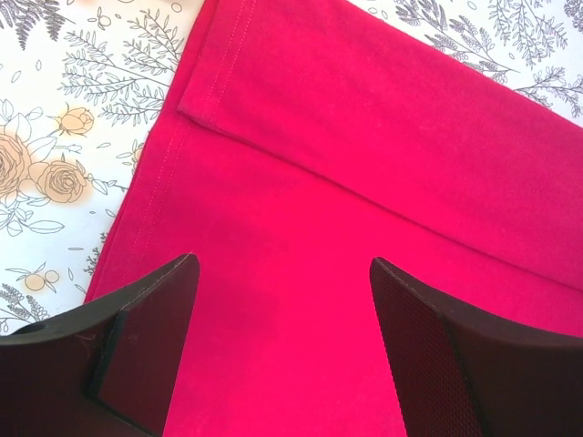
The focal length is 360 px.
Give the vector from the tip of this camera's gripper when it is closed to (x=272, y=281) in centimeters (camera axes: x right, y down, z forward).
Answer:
(-0.7, 2.3, 9.6)

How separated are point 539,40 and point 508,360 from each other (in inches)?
11.92

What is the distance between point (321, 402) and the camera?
0.257 meters

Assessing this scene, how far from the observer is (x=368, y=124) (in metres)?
0.244

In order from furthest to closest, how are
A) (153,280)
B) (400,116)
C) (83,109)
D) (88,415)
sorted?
(400,116) → (83,109) → (153,280) → (88,415)

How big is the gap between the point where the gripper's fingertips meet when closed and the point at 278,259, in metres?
0.096

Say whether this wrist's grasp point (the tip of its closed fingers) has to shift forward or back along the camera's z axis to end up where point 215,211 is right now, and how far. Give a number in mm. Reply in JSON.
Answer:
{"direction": "forward", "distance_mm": 87}

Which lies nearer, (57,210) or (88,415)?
(88,415)

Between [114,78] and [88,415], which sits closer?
[88,415]

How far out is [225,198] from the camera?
23.6 cm

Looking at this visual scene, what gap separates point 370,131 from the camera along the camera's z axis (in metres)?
0.244

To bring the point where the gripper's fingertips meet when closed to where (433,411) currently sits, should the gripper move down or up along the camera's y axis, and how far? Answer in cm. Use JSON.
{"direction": "down", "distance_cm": 2.8}

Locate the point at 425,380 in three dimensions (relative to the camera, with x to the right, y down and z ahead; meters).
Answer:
(0.036, 0.040, 0.090)

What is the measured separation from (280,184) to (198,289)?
90 millimetres

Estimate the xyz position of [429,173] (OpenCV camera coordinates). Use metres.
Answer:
(0.103, -0.034, 0.252)

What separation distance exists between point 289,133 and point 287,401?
0.187 meters

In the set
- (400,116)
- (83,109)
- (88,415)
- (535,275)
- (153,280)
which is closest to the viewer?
(88,415)

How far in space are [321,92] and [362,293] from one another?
0.465 feet

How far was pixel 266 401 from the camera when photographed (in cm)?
25.2

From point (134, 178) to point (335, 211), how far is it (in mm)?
135

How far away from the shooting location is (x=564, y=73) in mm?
268

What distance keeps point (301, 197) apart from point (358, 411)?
16.3cm

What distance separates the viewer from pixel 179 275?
0.418ft

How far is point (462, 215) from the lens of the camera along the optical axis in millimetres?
257

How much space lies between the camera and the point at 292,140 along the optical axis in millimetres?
237

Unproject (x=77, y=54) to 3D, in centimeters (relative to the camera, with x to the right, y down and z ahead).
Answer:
(-12.9, -10.5, 22.0)

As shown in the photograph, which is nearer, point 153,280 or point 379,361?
point 153,280
